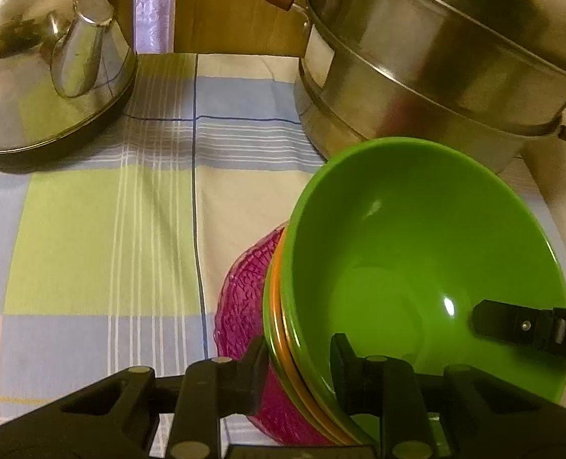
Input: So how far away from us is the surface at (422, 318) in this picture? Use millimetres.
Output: 189 mm.
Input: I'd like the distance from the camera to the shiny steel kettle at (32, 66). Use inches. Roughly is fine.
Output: 9 in.
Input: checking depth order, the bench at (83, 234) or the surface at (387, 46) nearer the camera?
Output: The surface at (387, 46).
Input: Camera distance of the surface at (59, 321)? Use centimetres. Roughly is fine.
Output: 26 cm.
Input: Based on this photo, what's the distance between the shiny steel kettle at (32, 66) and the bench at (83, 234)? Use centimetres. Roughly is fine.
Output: 15 cm.
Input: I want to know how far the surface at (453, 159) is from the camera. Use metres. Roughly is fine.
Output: 0.16 m.
